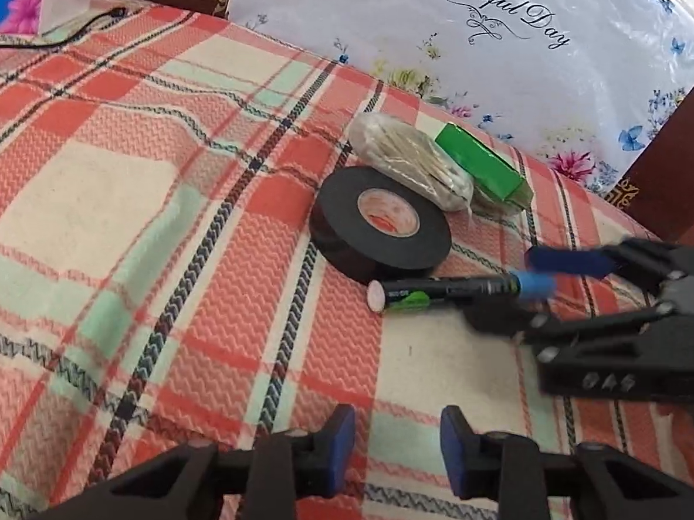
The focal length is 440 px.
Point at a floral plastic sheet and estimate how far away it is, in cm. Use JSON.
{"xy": [551, 43], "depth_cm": 35.2}
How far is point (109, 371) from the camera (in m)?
0.131
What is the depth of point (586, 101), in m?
0.394
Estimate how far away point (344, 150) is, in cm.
27.2
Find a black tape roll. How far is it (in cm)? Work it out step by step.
Location: (375, 228)
Opposite edges: (316, 196), (436, 266)
Size in pixels = √((436 - 316)² + (266 - 196)²) = 139 px
Real size ≈ 7.0 cm
Distance from the camera = focal length · real size / size in pixels = 440 · 7.0 / 139 = 22.2 cm
